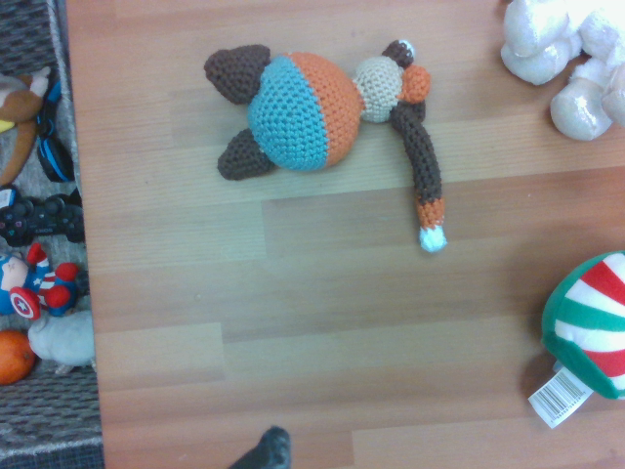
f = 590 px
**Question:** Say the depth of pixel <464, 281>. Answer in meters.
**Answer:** 0.437m

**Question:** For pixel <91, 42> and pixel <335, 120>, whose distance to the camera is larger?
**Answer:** Pixel <91, 42>

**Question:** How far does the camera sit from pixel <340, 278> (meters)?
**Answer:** 0.440m

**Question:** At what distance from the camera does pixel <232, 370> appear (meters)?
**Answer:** 0.439m

